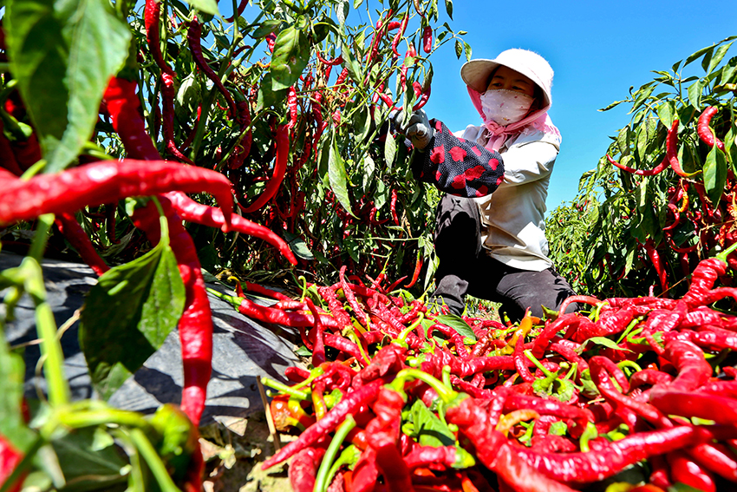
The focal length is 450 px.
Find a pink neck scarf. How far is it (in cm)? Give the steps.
Pixel: (513, 127)
Edge pixels: (481, 117), (557, 130)
Apparent size = sqrt((557 - 481)^2 + (130 - 117)^2) = 77 px
Actual size ≈ 28.0 cm
Depth = focal length * actual size / apparent size = 450 * 28.0 / 77 = 163.6 cm
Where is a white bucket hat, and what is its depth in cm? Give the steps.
Pixel: (514, 62)
Edge pixels: (460, 68), (552, 73)
Apparent size = sqrt((552 - 460)^2 + (73 - 68)^2) = 92 px
Actual size ≈ 31.2 cm
Depth = focal length * actual size / apparent size = 450 * 31.2 / 92 = 152.6 cm
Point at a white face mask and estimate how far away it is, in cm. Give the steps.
Pixel: (505, 106)
Edge pixels: (481, 105), (530, 106)
Apparent size = sqrt((530 - 481)^2 + (106 - 105)^2) = 49 px
Actual size ≈ 16.7 cm
Depth = focal length * actual size / apparent size = 450 * 16.7 / 49 = 153.4 cm
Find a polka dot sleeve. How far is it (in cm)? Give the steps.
Pixel: (458, 165)
Edge pixels: (418, 152), (503, 180)
Apparent size = sqrt((503 - 418)^2 + (180 - 152)^2) = 89 px
Actual size ≈ 25.3 cm
Depth = focal length * actual size / apparent size = 450 * 25.3 / 89 = 127.9 cm
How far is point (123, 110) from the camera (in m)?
0.545
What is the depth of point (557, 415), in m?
0.613
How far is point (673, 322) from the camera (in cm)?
71.4
